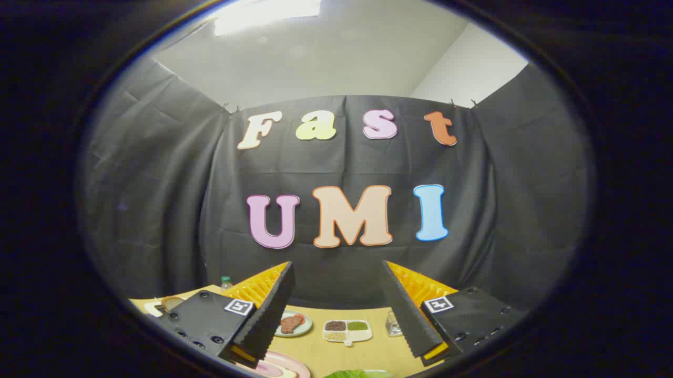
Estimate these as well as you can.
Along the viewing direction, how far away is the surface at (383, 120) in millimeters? 872 mm.
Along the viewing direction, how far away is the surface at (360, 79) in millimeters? 1509 mm.
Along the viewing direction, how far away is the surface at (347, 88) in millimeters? 1644 mm.
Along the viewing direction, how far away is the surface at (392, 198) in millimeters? 763 mm.
